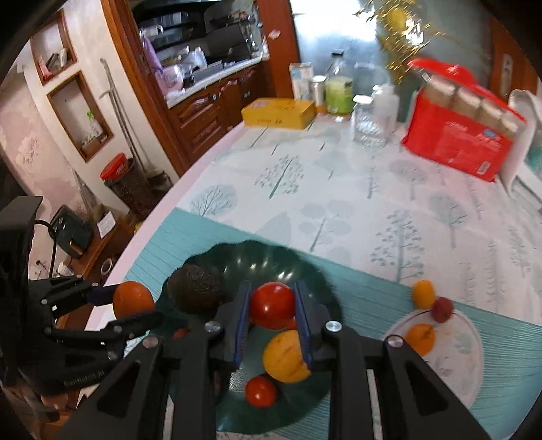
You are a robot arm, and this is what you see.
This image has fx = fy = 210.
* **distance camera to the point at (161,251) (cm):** 32.2
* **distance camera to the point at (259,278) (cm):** 25.6
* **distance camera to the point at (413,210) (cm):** 28.6
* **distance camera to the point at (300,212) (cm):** 32.0
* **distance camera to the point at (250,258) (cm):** 26.6
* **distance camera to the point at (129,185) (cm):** 100.9
